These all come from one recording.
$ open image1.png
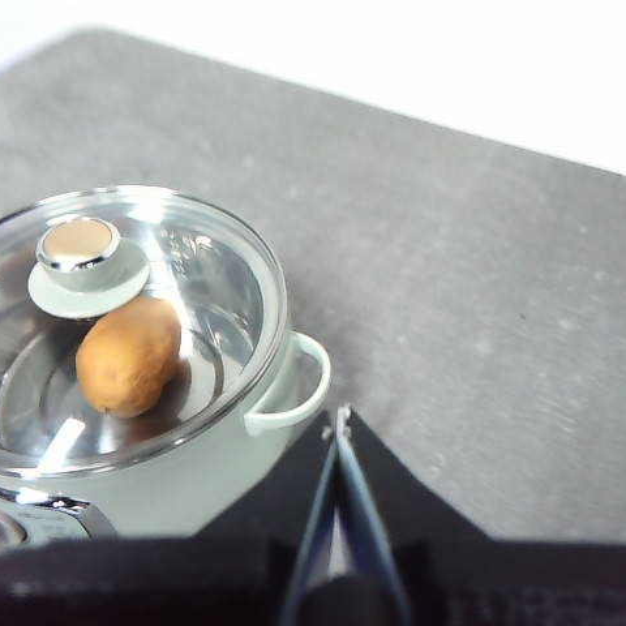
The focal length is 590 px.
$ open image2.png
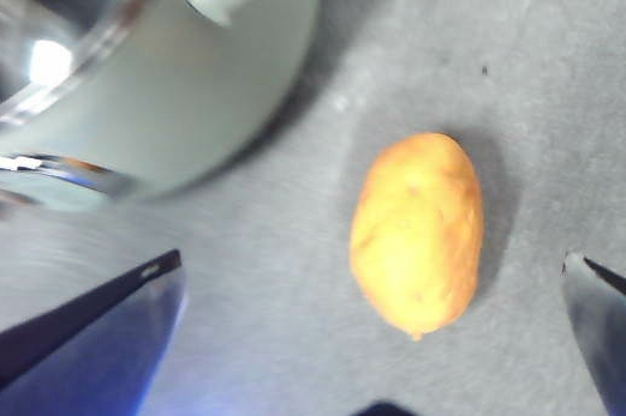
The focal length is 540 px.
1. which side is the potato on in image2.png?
right
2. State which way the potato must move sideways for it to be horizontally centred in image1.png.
right
